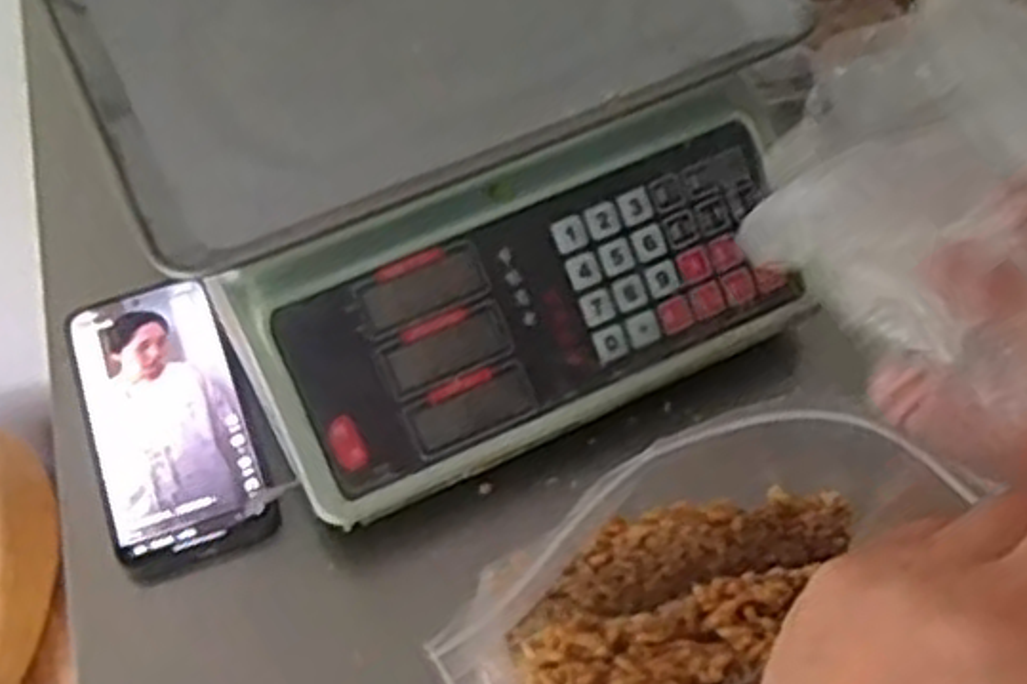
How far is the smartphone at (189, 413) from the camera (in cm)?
59.3
